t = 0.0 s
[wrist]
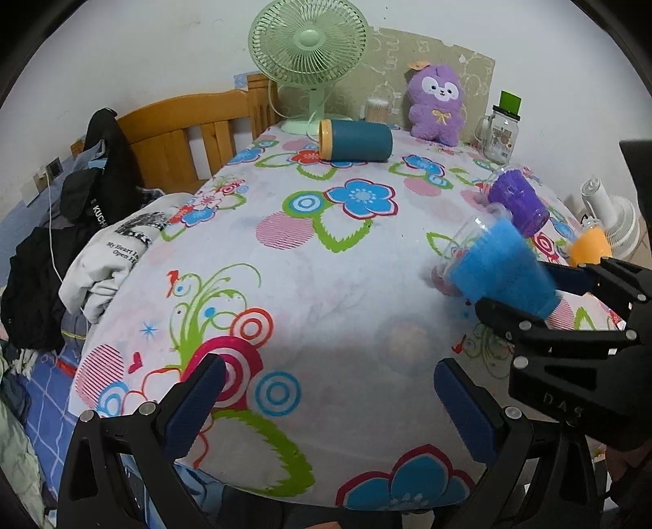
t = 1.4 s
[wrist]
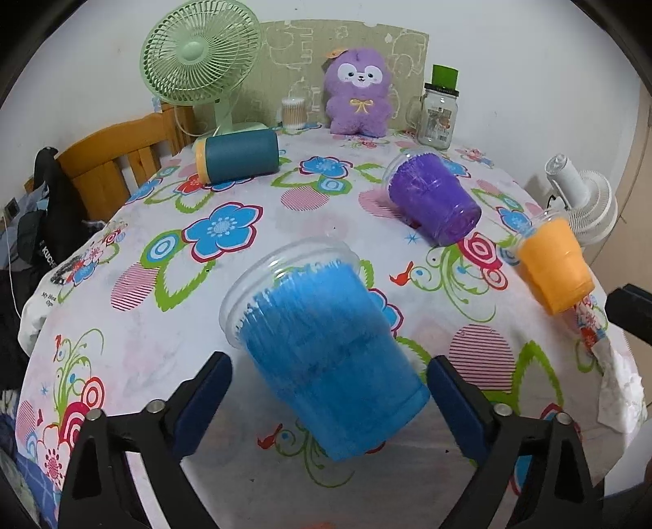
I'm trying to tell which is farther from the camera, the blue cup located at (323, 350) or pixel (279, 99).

pixel (279, 99)

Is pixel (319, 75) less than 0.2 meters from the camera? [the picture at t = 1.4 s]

no

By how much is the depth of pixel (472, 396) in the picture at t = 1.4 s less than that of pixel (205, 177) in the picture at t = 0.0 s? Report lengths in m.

0.635 meters

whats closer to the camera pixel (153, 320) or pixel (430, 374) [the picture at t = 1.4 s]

pixel (430, 374)

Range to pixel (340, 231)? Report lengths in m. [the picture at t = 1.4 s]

0.227 meters

